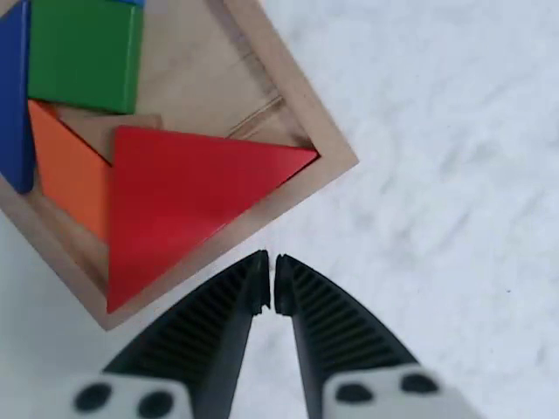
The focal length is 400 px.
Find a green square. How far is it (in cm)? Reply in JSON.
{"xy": [86, 41], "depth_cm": 14.9}
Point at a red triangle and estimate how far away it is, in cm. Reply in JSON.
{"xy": [181, 185], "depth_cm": 15.2}
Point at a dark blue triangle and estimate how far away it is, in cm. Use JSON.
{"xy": [16, 139], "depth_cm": 15.9}
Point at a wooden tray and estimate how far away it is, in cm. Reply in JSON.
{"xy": [220, 74], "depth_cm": 15.5}
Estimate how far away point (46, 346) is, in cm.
18.3
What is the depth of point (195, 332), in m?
0.094
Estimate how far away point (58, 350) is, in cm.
18.3
